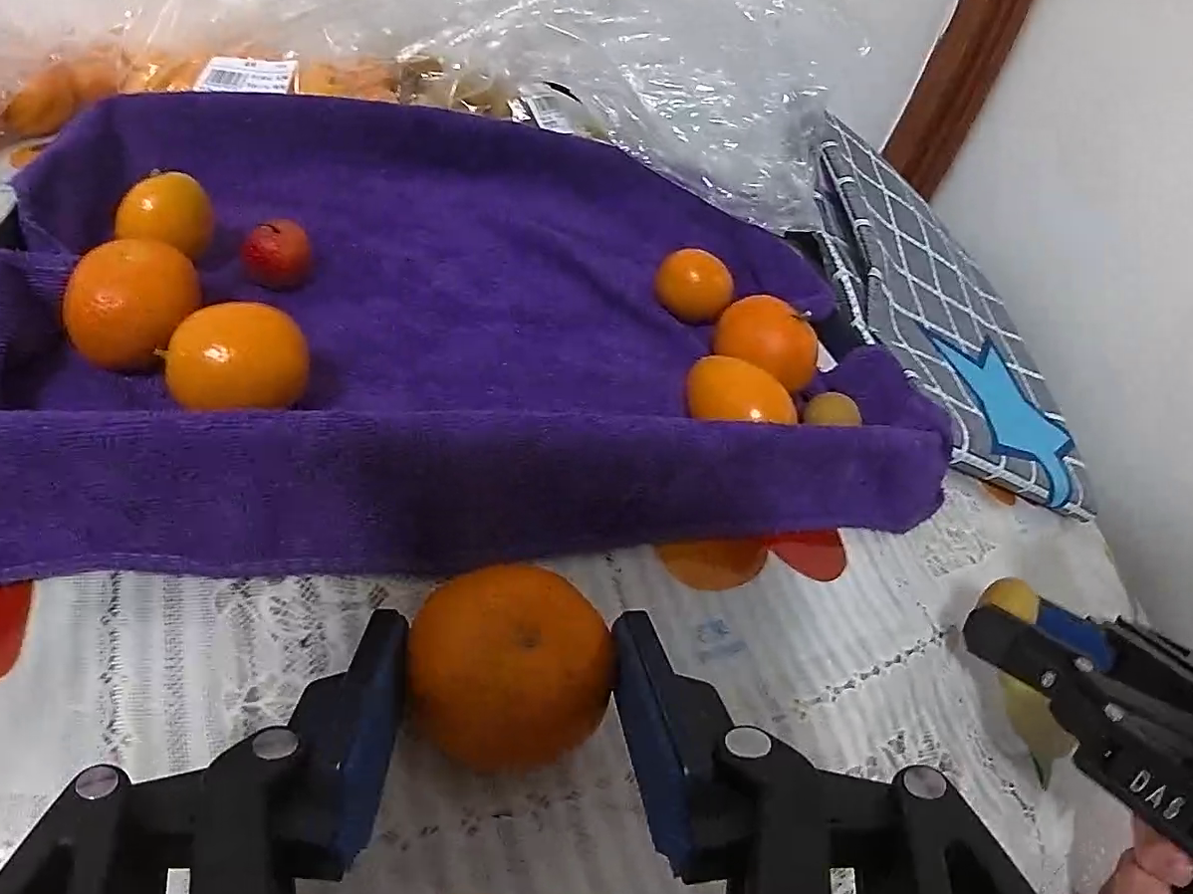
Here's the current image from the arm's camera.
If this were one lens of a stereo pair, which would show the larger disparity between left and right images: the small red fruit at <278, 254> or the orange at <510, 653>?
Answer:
the orange
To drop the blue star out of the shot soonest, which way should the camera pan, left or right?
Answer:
left
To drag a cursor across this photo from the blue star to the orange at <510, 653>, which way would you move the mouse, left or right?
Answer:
left
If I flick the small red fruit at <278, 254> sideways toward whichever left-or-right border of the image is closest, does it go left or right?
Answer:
left
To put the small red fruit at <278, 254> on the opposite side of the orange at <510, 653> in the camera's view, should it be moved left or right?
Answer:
right
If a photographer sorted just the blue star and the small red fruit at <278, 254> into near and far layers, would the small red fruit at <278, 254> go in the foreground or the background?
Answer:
the foreground
